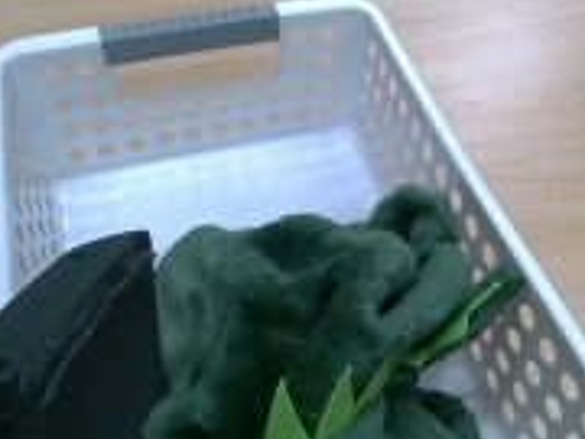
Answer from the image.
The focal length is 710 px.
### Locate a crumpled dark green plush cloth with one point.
[307, 391]

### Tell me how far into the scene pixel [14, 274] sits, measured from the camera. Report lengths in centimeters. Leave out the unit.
23.5

